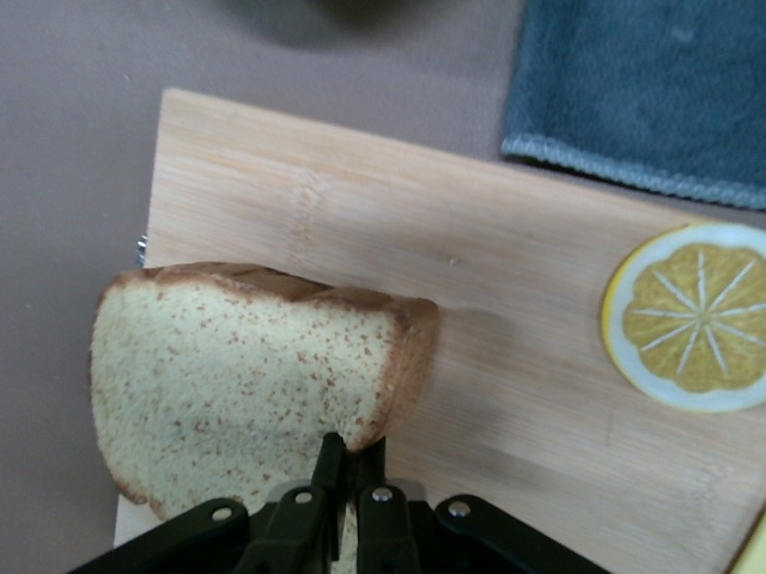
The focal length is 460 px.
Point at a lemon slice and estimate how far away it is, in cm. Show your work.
Location: (685, 301)
Edge pixels: (684, 227), (684, 408)
Apparent size = 408 - 227 = 181 px
True size ≈ 5.7 cm
Distance from the camera = focal length * true size / apparent size = 460 * 5.7 / 181 = 14.5 cm
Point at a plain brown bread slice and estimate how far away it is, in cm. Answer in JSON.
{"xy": [228, 365], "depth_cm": 15.5}
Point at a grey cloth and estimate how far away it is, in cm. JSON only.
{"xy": [639, 95], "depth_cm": 14.2}
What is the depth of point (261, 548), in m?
0.091
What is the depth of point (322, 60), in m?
0.170
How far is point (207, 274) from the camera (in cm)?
15.8
